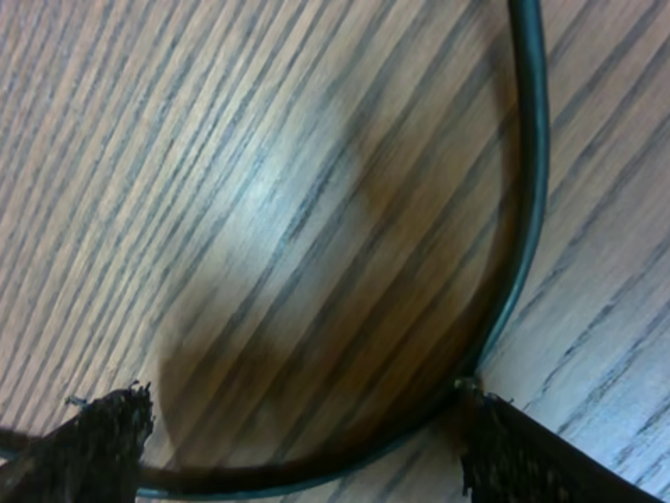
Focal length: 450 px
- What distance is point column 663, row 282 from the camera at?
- 8.9 cm.
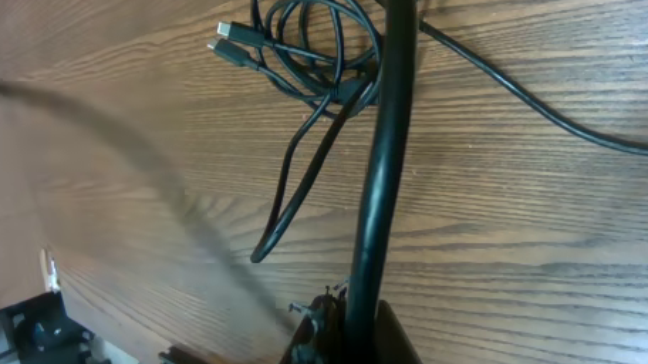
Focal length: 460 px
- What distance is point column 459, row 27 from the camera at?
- 24.1 cm.
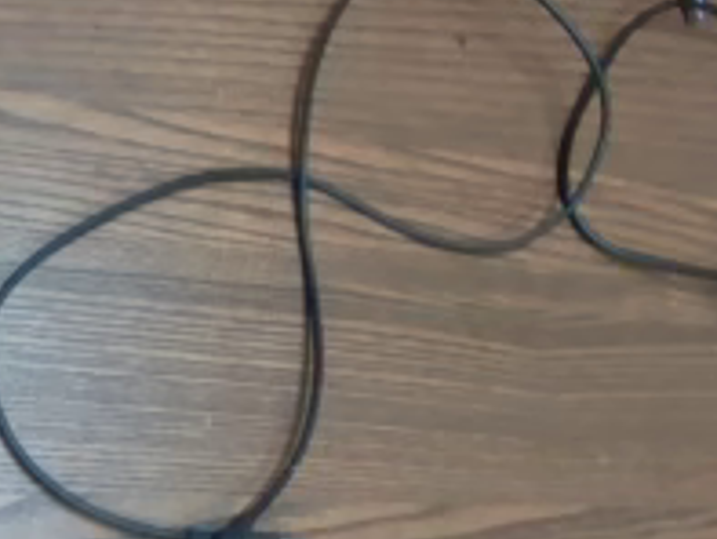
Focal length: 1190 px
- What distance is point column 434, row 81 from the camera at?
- 58.4 cm.
